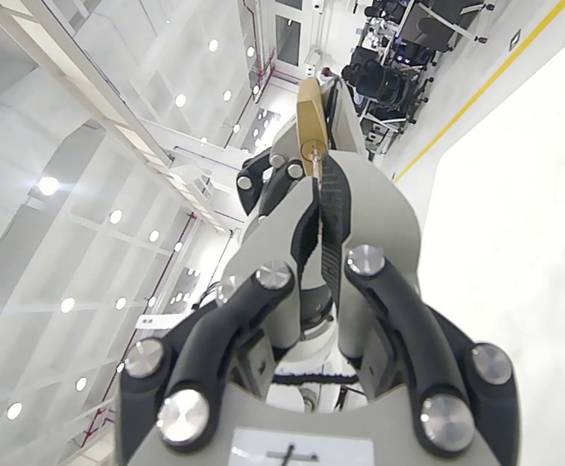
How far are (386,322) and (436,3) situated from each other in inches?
152.86

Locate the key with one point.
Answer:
(312, 168)

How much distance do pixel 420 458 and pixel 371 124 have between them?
589.4 centimetres

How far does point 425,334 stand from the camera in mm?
89

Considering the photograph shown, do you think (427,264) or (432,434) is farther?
(427,264)

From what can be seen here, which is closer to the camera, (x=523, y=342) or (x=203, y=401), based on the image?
(x=203, y=401)

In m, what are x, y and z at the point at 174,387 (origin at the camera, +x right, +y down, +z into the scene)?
(-0.023, 0.032, 0.082)

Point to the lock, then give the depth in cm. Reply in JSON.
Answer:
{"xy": [309, 120], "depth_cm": 20.4}

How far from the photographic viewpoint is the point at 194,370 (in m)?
0.084

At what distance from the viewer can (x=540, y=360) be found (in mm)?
312

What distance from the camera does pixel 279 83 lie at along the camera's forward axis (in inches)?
304.32

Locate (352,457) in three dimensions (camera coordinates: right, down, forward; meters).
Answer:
(0.013, 0.041, 0.070)

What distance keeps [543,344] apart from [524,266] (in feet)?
0.276

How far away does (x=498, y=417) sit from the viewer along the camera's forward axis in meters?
0.080

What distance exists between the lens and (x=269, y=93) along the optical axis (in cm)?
778.3

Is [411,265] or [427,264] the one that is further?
[427,264]

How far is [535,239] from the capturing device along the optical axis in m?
0.357

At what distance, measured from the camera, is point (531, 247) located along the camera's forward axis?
36.2 centimetres
